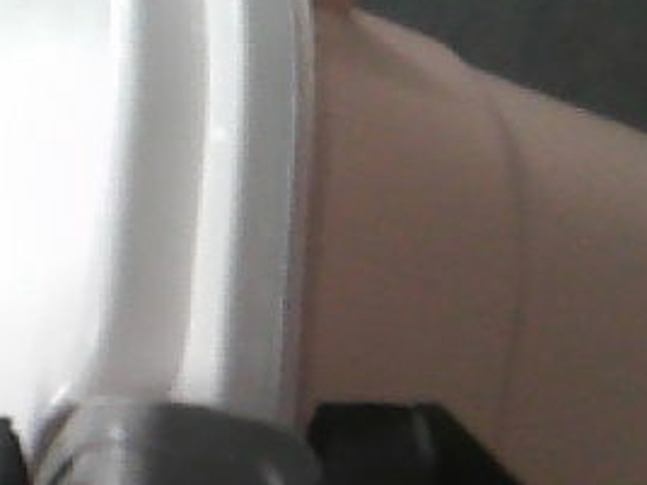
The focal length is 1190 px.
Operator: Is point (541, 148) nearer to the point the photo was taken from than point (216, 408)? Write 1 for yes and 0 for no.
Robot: 0
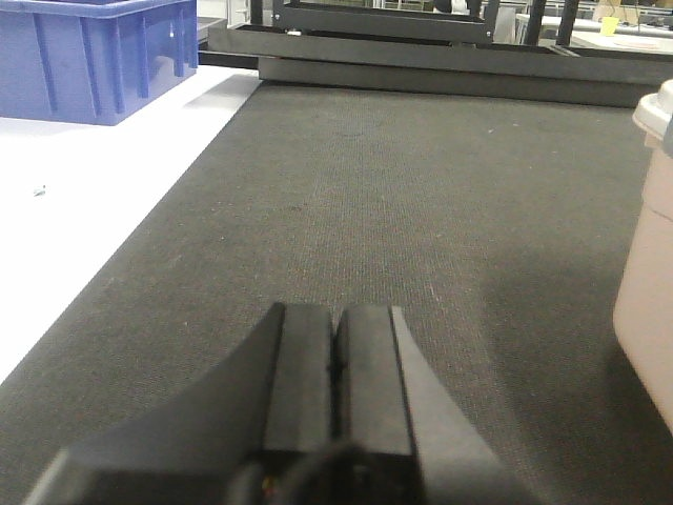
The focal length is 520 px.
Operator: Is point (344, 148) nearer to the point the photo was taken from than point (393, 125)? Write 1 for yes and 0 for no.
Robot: 1
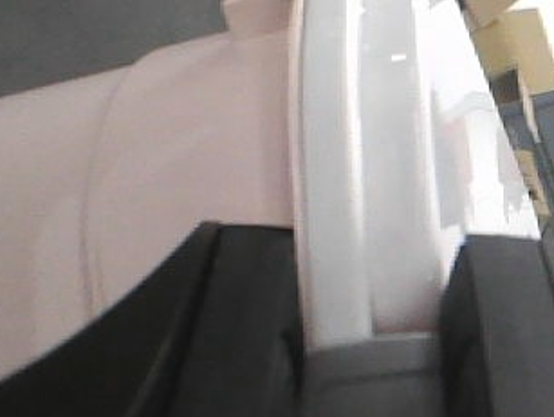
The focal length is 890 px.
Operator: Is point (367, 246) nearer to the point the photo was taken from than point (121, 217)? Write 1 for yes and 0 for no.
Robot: 1
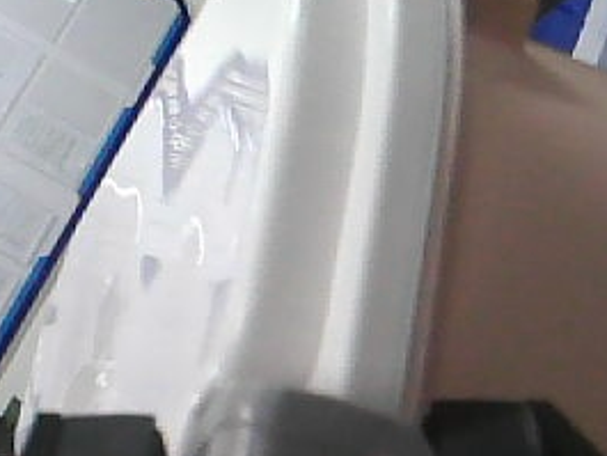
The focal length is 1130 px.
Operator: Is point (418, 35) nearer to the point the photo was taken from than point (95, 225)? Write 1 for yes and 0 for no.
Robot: 1
